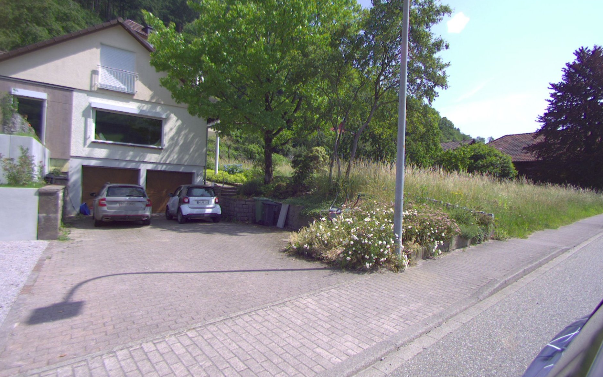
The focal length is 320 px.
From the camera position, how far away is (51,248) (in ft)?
22.7

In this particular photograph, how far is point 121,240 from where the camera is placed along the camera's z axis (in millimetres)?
8279

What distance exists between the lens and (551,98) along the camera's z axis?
33.9m

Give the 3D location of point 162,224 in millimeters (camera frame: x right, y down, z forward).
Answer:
(-5198, 1296, 11999)

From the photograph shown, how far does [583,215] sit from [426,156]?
35.5ft

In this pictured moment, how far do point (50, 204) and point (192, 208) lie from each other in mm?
5118

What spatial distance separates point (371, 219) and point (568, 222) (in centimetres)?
1087

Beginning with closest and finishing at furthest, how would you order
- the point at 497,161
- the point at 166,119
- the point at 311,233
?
the point at 311,233, the point at 166,119, the point at 497,161

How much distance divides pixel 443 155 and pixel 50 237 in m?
26.3

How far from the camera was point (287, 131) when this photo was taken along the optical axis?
18.0 metres

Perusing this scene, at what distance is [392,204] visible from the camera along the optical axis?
29.3 feet

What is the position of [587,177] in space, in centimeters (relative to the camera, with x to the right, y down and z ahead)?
(2506, -90, 2822)

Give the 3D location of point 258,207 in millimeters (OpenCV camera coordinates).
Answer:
(-1749, 719, 12998)

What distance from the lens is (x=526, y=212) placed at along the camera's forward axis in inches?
442

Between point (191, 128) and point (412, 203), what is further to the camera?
point (191, 128)

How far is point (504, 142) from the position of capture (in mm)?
47901

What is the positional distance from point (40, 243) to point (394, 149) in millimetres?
21028

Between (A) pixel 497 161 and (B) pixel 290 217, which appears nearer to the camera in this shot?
(B) pixel 290 217

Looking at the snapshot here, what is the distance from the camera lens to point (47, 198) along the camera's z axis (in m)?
7.89

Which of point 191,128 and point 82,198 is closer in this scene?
point 82,198

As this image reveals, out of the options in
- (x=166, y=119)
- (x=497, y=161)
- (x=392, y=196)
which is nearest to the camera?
(x=392, y=196)

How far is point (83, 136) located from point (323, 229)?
506 inches

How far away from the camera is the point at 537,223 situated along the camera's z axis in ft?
36.5
